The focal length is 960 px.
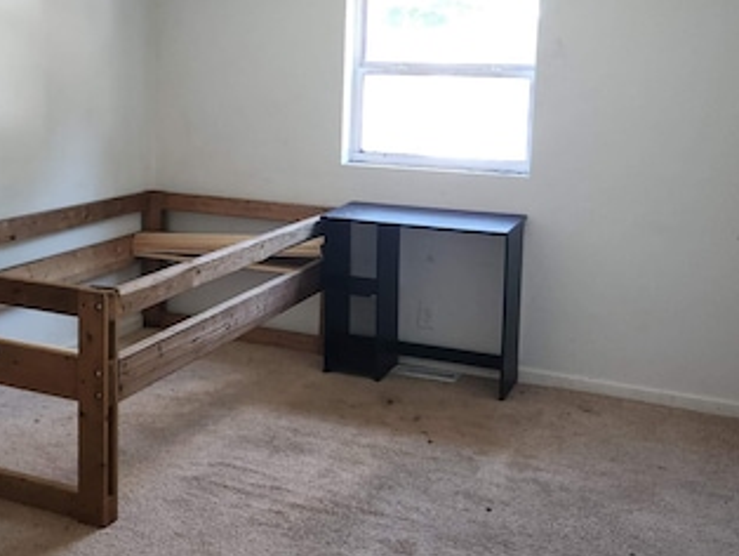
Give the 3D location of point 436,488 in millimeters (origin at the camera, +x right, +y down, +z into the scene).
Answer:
(229, 753, 3600)

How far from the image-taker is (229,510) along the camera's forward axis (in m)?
3.30

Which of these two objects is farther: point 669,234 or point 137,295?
point 669,234

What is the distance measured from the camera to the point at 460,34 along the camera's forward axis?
15.8 feet

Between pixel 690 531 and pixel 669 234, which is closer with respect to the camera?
pixel 690 531

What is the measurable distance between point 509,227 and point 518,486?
50.1 inches

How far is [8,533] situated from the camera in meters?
3.01

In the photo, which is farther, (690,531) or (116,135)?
(116,135)

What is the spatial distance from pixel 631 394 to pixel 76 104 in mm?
3013

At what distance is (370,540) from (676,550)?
0.97m

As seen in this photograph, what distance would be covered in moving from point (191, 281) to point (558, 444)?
166 centimetres

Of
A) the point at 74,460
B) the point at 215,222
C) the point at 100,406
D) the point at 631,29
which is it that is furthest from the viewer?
the point at 215,222

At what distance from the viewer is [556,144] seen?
15.2ft

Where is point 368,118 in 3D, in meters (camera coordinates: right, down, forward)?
(-0.01, -0.84, 5.09)

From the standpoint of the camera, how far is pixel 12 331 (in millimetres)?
4404

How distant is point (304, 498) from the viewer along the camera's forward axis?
344 centimetres

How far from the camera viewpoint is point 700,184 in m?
4.44

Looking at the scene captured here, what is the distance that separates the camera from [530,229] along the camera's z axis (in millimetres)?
4758

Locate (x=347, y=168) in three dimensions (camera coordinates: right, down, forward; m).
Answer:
(-0.12, -0.58, 5.03)

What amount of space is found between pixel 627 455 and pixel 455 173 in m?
1.59

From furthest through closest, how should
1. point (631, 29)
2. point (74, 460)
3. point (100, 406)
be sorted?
point (631, 29)
point (74, 460)
point (100, 406)

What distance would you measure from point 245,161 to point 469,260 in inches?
52.4

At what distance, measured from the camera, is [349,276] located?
4.71 meters
